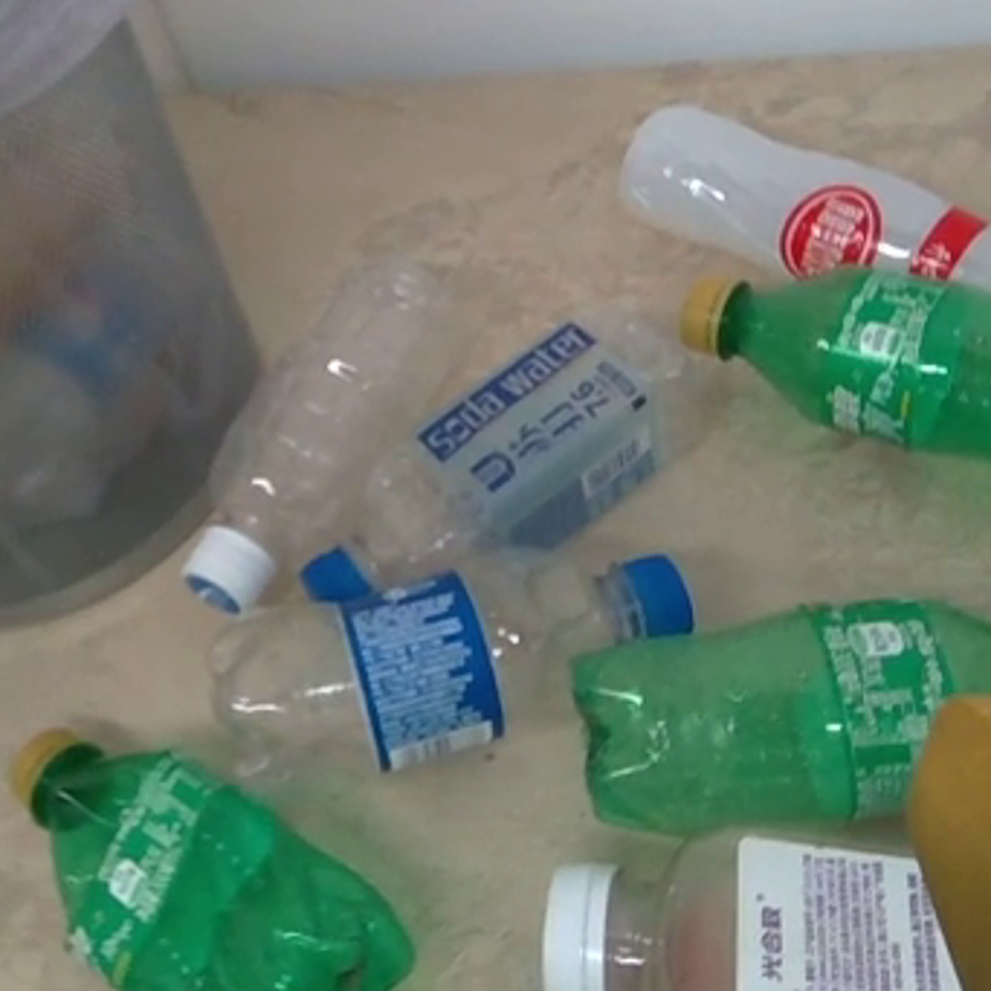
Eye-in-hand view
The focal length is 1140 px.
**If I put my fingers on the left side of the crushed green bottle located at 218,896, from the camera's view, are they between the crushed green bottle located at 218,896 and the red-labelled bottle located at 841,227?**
No.

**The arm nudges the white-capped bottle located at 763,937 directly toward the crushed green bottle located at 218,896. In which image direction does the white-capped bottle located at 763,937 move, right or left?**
Left.

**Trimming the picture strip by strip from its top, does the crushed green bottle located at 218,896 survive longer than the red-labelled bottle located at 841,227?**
Yes.

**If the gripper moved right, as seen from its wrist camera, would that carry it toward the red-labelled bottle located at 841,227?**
Yes.

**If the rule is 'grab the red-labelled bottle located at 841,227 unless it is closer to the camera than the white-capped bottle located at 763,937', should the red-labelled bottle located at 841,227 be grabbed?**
Yes.

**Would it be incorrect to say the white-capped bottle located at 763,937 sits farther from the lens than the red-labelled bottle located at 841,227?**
Yes.

